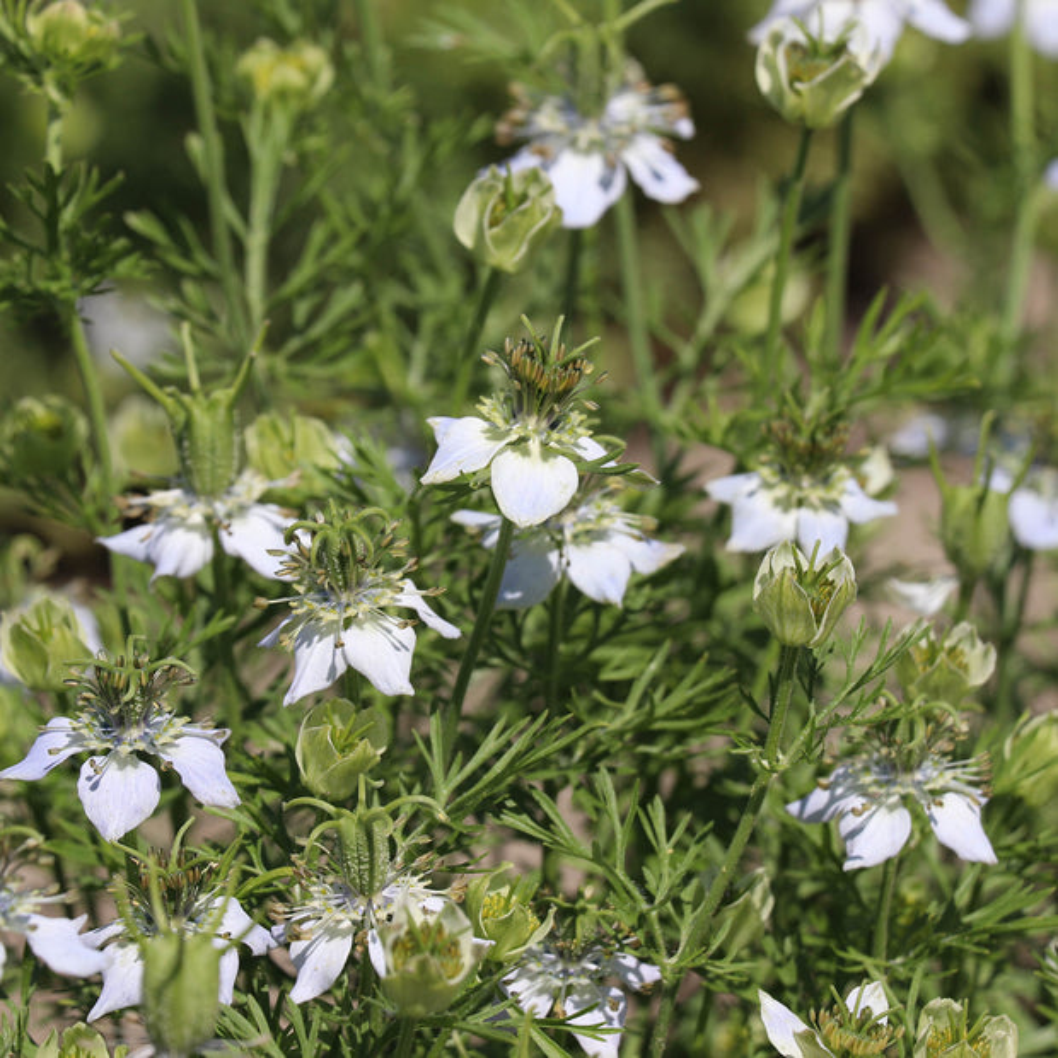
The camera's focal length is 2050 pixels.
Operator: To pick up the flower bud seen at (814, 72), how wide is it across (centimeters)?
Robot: 1.9 cm
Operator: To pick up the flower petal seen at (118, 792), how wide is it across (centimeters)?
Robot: 1.1 cm
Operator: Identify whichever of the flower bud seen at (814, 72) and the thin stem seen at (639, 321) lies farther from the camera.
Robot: the thin stem
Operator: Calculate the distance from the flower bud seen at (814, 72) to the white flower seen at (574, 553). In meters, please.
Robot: 0.088 m
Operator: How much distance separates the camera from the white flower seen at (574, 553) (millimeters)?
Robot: 311 mm
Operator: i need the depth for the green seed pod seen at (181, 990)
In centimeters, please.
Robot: 24.6 cm
